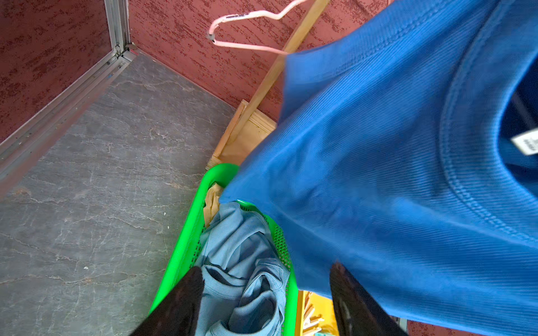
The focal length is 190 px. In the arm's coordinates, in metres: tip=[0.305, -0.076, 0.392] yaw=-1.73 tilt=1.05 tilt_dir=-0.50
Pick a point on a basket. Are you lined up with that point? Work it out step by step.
Basket: at (221, 174)
Where the gripper would land, going straight down: (173, 273)
Error right in the image: about 0.052 m
Error up in the image: about 0.187 m
Image right, in the arm's axes = (cos(yaw), sin(yaw)) = (cos(-1.73), sin(-1.73)) = (-0.159, -0.987)
Image up, in the arm's axes = (-sin(yaw), cos(yaw)) = (0.987, -0.159)
Move = error right * image right + error up * image up = 0.052 * (-0.159, -0.987) + 0.187 * (0.987, -0.159) = (0.176, -0.081) m
Target = tip + move = (0.305, -0.076) + (0.176, -0.081) = (0.481, -0.157) m
Length of the move = sqrt(0.176^2 + (-0.081)^2) = 0.194 m
Lined up (within 0.02 m)? 0.194 >= 0.02, so no
